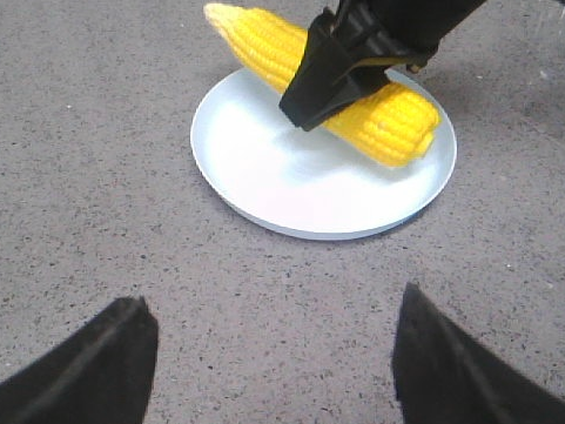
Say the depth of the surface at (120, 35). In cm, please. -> Its depth is about 50.4 cm.
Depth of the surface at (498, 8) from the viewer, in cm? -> 54.1 cm, roughly.
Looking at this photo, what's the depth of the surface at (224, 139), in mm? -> I'd say 411 mm.
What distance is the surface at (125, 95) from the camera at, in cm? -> It's about 45.0 cm away.
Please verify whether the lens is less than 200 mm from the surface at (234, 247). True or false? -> false
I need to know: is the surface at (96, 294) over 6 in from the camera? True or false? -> true
